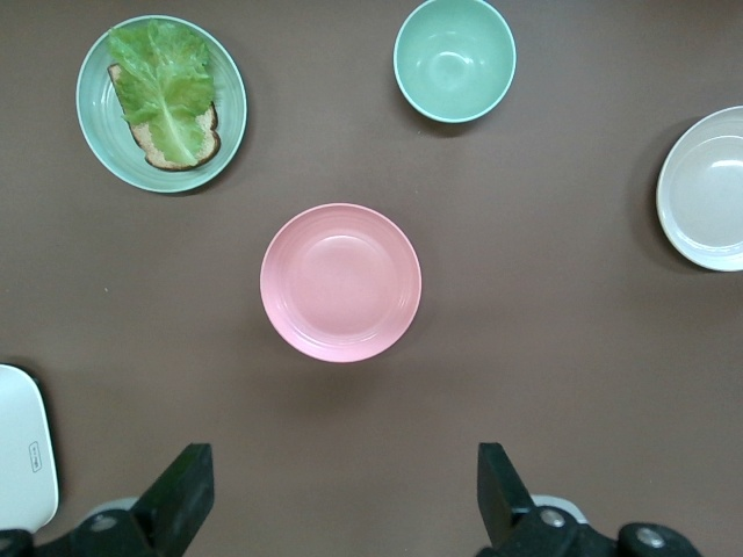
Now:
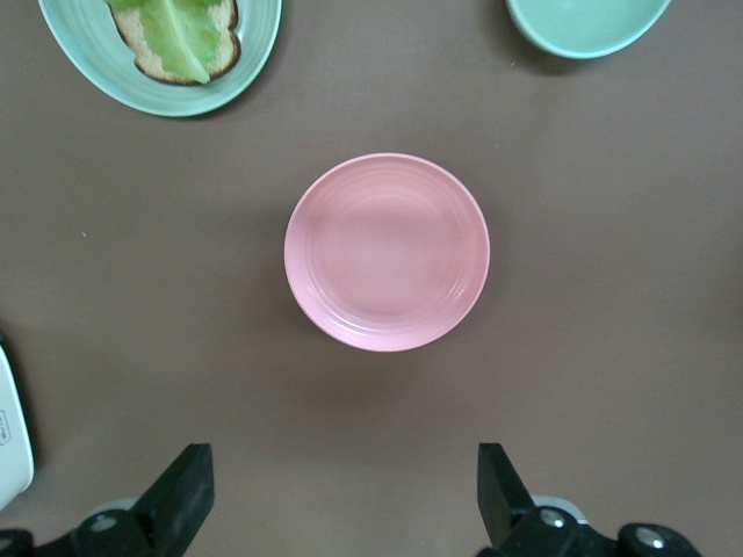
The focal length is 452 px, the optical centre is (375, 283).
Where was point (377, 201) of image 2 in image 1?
[330, 241]
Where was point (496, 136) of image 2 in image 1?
[415, 184]
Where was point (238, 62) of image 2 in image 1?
[219, 151]
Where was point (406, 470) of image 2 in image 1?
[382, 475]
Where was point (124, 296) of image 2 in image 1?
[137, 336]
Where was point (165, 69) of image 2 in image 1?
[166, 159]
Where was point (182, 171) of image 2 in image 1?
[181, 233]
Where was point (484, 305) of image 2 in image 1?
[427, 318]
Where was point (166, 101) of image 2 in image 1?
[168, 182]
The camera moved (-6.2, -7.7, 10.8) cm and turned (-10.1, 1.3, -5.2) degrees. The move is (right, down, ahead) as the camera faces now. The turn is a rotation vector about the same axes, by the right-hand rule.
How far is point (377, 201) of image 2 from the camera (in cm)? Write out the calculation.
In image 1: (330, 241)
Lens distortion: small
Corrected for the turn = (330, 241) rotated by (10.1, -1.3, 5.2) degrees = (326, 154)
Disparity in x = 326 - 377 = -51 px
Pixels from centre = 326 - 375 = -49 px
Depth = (focal length * move right - pixels from centre * move ahead) / disparity = (452 * (-6.2) - (-49) * 10.8) / (-51) = (-2802.4 - (-529.2)) / (-51) = -2273.2 / (-51) = 44.6 cm
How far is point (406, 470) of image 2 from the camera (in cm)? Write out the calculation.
In image 1: (382, 475)
Lens distortion: small
Corrected for the turn = (382, 475) rotated by (10.1, -1.3, 5.2) degrees = (359, 386)
Disparity in y = 386 - 470 = -84 px
Pixels from centre = 386 - 283 = 103 px
Depth = (focal length * move down - pixels from centre * move ahead) / disparity = (452 * (-7.7) - 103 * 10.8) / (-84) = (-3480.4 - 1112.4) / (-84) = -4592.8 / (-84) = 54.7 cm
